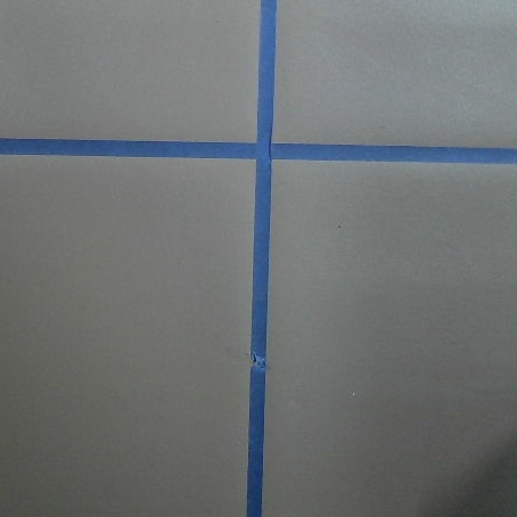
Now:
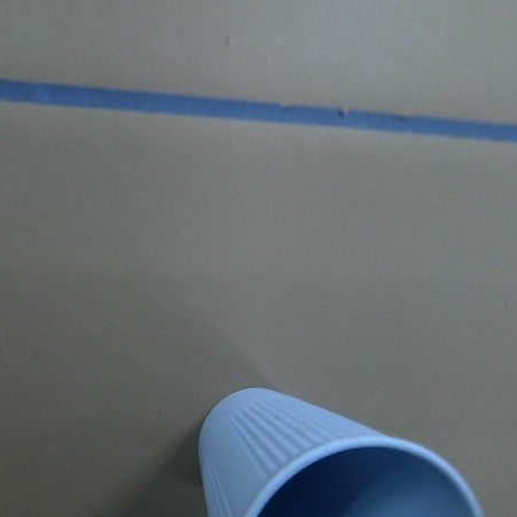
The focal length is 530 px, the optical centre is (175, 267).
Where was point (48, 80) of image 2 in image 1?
[456, 145]
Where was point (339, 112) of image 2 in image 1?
out of view
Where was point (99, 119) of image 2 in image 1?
[492, 171]
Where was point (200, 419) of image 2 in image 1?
out of view
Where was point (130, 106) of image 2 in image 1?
[514, 161]
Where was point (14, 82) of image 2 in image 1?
[432, 149]
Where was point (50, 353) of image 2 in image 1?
[454, 343]
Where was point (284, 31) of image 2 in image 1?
out of view
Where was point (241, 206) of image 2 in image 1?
out of view
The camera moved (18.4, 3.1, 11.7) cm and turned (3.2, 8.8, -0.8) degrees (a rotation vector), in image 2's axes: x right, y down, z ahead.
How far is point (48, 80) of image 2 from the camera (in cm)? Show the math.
Match in image 1: (456, 145)
Lens distortion: small
With the camera's turn undone = (456, 145) rotated by (-3.2, -8.8, 0.8) degrees = (358, 186)
Disparity in x = 358 - 48 = 310 px
Pixels from centre = 358 - 175 = 183 px
Depth = (focal length × move right - pixels from centre × move ahead) / disparity = (530 × 18.4 - 183 × 11.7) / 310 = (9752 - 2141.1) / 310 = 7610.9 / 310 = 24.6 cm
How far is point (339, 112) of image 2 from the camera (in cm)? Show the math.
Match in image 1: out of view, so can't triangulate
Depth by eye ≈ 26.8 cm
